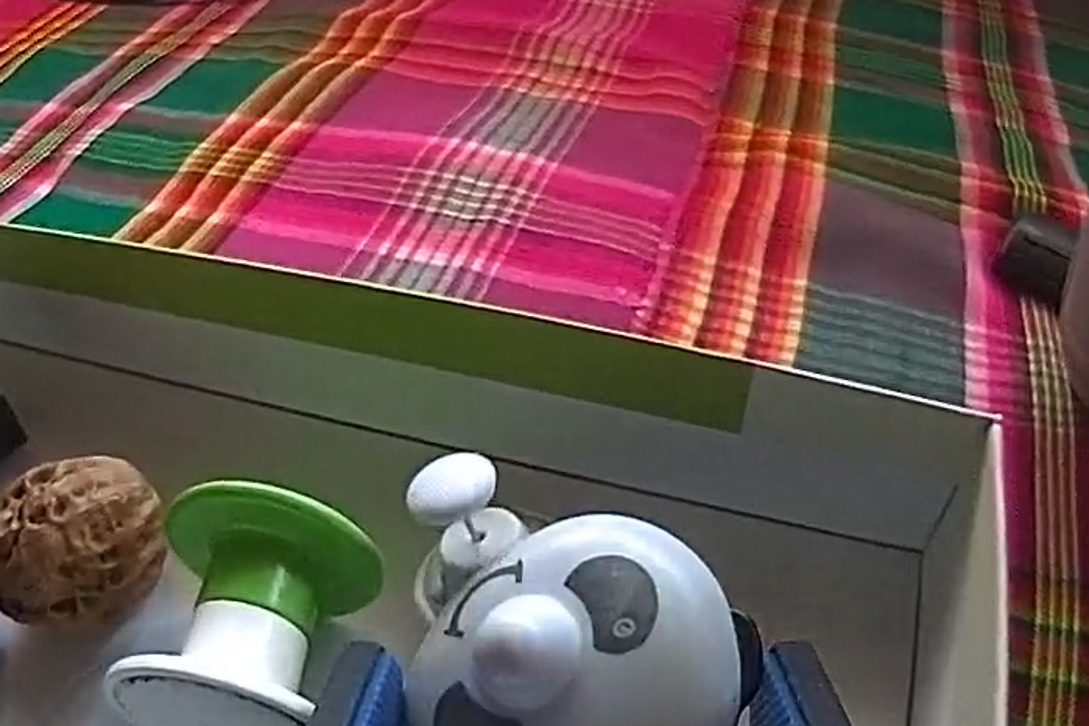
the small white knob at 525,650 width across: 0.013 meters
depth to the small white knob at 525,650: 0.107 meters
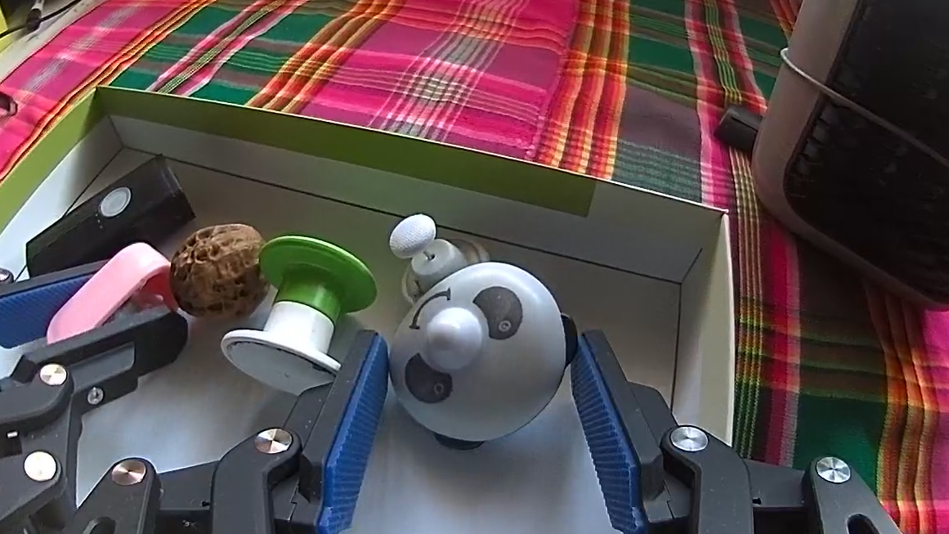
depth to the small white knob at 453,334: 0.107 meters
